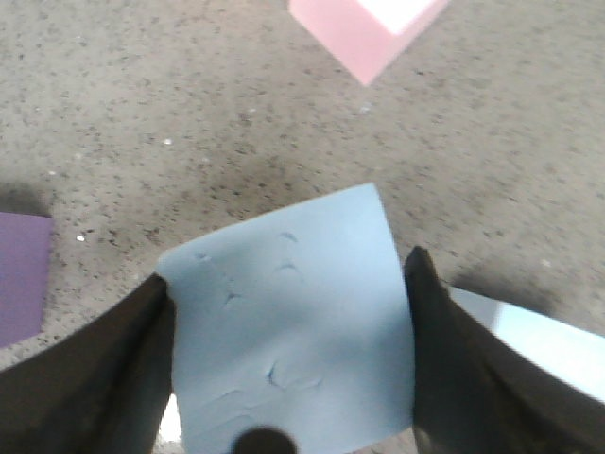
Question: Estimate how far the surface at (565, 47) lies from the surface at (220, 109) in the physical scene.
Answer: 7.5 inches.

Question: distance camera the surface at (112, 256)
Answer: 9.4 inches.

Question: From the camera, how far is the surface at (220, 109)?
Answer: 9.7 inches.

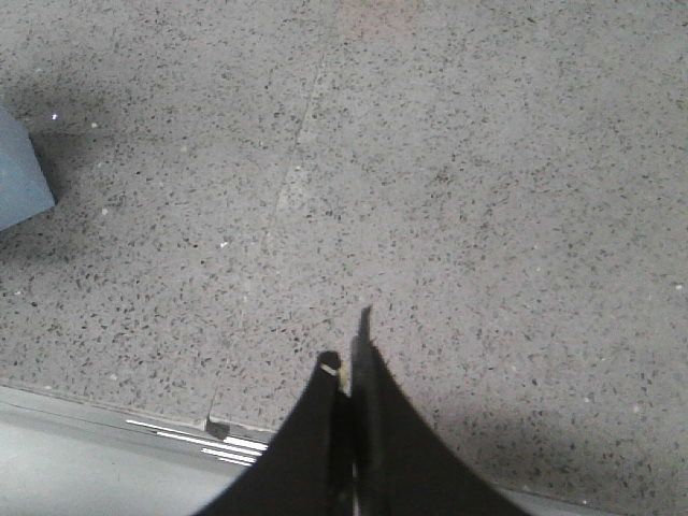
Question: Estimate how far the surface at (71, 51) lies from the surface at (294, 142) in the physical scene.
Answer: 6.5 inches.

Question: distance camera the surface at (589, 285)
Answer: 9.9 inches.

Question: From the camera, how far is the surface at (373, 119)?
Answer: 12.0 inches.

